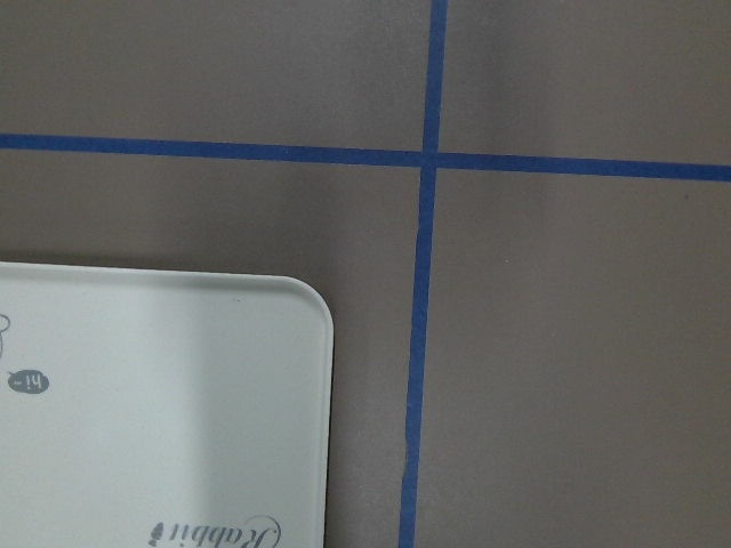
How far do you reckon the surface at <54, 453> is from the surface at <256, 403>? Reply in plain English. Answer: Just about 14.0 cm.
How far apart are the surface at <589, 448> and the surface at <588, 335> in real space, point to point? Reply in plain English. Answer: Just about 7.4 cm.
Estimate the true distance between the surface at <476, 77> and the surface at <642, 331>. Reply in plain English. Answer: Around 19.5 cm.
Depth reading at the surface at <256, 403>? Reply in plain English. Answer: 34.3 cm.
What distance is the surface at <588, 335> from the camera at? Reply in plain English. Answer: I'd say 33.9 cm.
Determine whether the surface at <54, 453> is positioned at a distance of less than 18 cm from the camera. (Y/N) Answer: N
